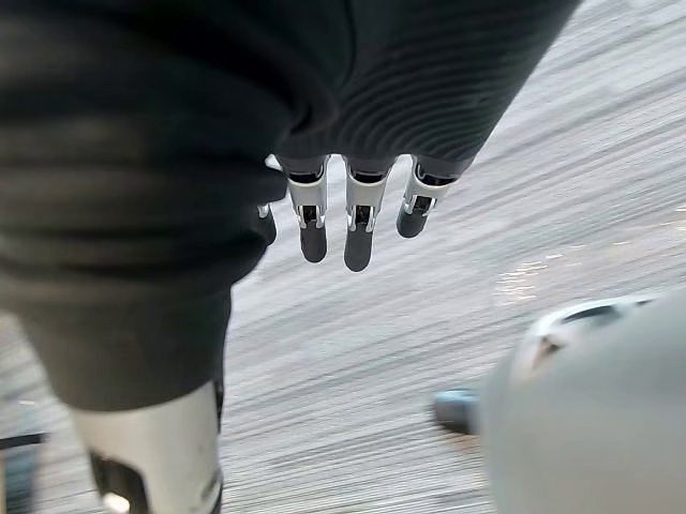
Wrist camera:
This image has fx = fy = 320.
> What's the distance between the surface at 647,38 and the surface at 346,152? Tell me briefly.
771 mm or so.
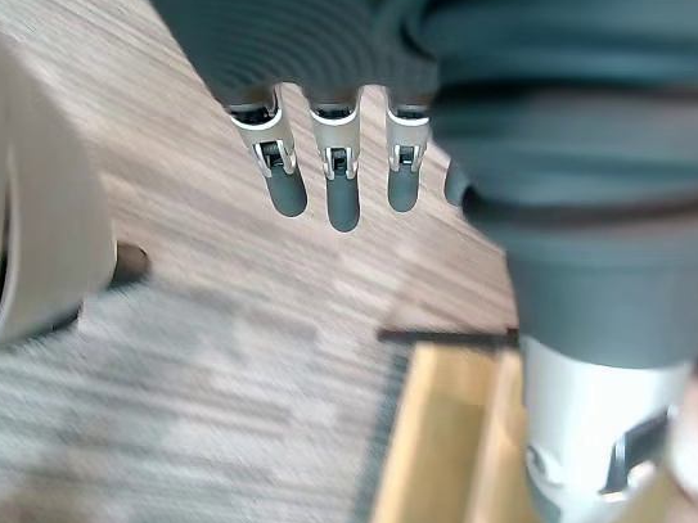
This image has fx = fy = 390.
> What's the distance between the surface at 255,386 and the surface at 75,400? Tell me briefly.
215 mm or so.
